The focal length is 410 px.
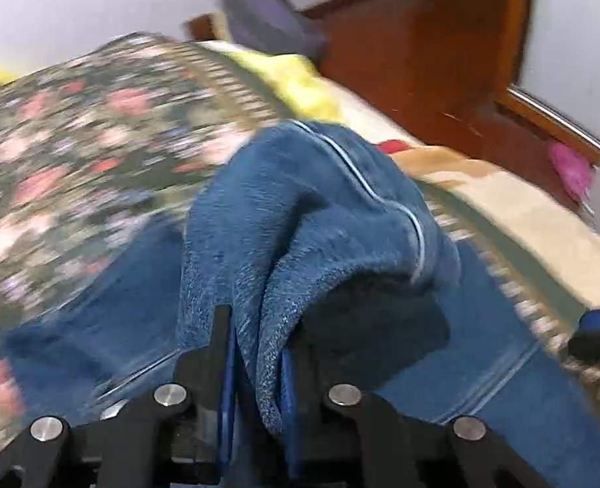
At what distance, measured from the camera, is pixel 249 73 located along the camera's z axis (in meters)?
0.483

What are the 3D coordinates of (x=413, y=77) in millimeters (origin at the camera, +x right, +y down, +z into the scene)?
(453, -633, 1431)

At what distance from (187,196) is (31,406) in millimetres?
225

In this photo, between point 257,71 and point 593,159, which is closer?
point 257,71

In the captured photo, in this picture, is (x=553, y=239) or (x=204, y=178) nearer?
(x=553, y=239)

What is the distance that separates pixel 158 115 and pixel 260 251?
405 mm

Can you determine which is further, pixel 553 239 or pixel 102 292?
pixel 553 239

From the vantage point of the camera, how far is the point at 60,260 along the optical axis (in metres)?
0.305

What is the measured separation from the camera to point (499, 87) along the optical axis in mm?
1184

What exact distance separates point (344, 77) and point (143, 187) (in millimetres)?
1299

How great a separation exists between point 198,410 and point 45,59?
4.926 ft

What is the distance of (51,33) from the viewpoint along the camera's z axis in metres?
1.059

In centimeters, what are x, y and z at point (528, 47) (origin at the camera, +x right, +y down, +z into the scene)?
(74.0, -59.3, 102.0)

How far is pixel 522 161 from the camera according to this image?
1114 millimetres

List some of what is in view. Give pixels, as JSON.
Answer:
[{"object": "jeans", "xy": [321, 212]}]

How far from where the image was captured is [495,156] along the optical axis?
3.758ft

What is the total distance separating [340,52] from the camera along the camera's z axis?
1.568m

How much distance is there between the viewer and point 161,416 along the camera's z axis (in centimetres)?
7.3
